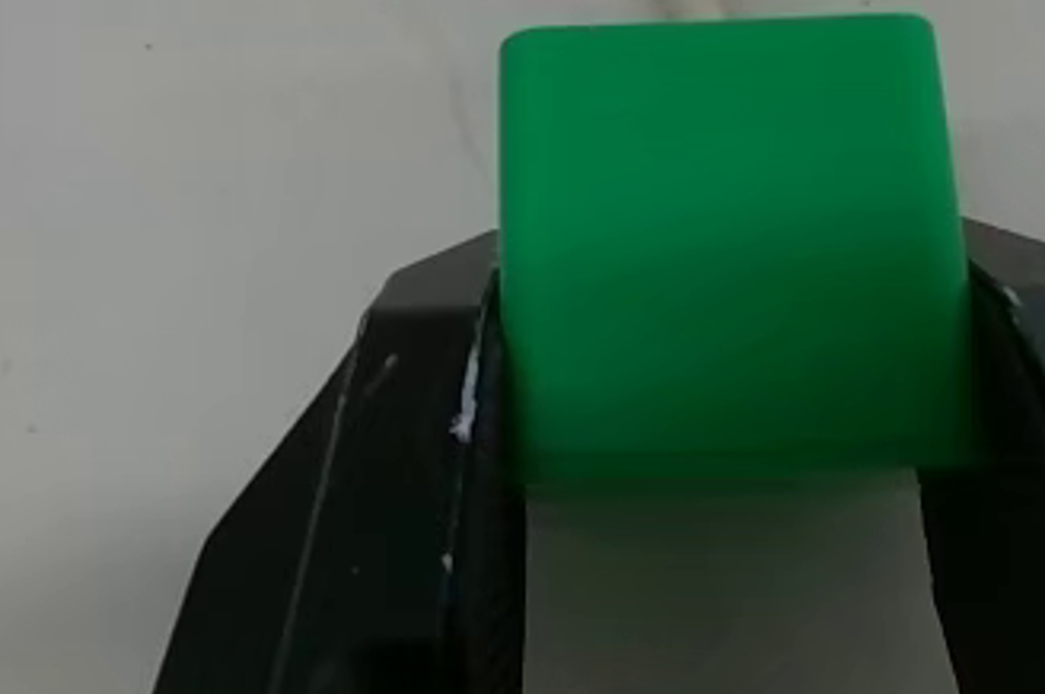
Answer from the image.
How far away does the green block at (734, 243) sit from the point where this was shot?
The green block at (734, 243) has a depth from the camera of 74 mm.
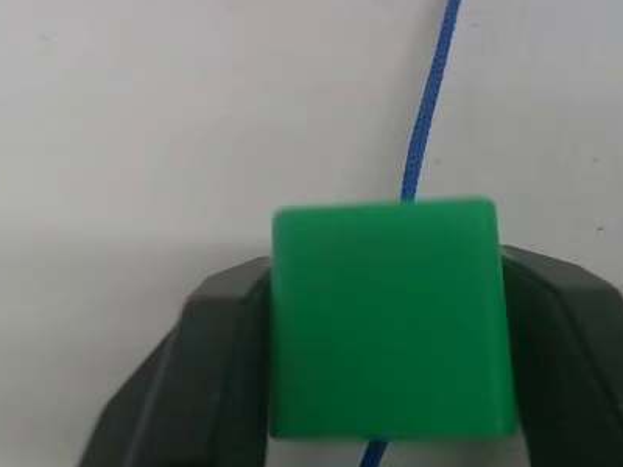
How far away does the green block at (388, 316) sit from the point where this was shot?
The green block at (388, 316) has a depth from the camera of 77 mm.
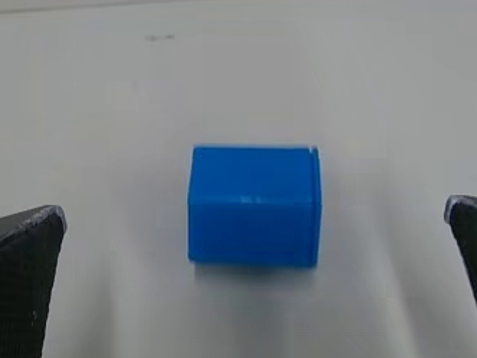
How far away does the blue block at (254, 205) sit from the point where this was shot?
The blue block at (254, 205) has a depth from the camera of 128 mm.
